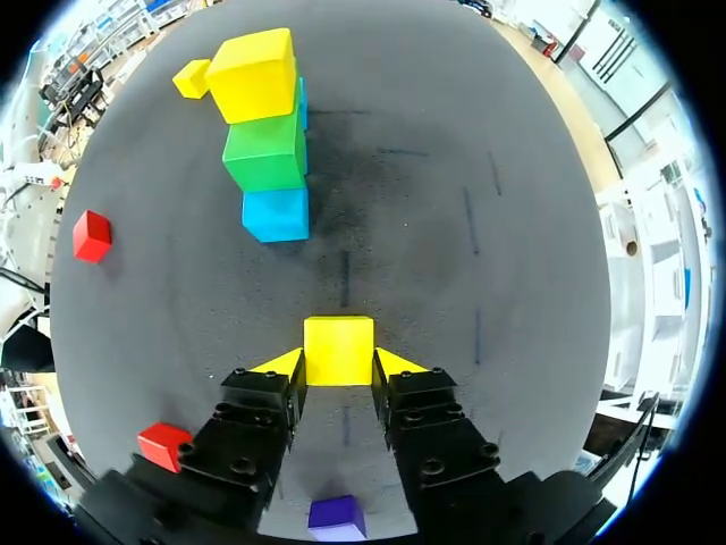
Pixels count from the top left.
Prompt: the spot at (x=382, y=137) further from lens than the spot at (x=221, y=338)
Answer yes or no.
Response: Yes

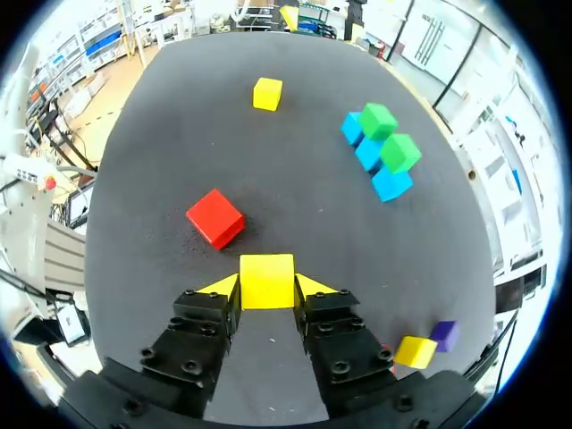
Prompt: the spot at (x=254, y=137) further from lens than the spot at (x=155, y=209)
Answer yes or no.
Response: Yes

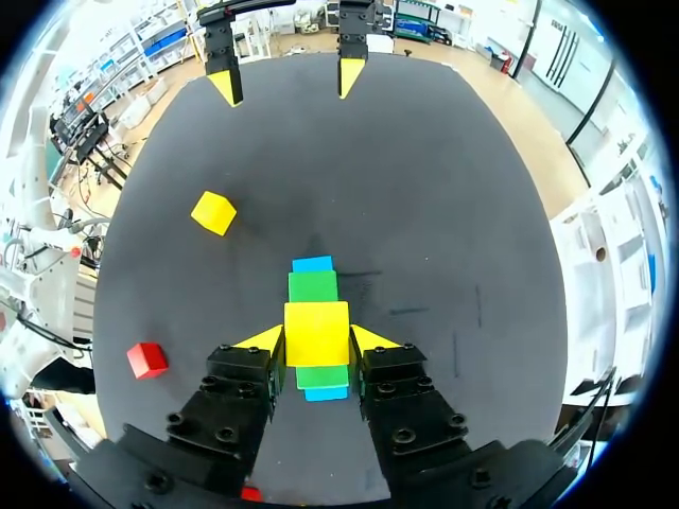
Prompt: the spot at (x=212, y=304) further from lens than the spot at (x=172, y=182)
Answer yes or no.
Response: No

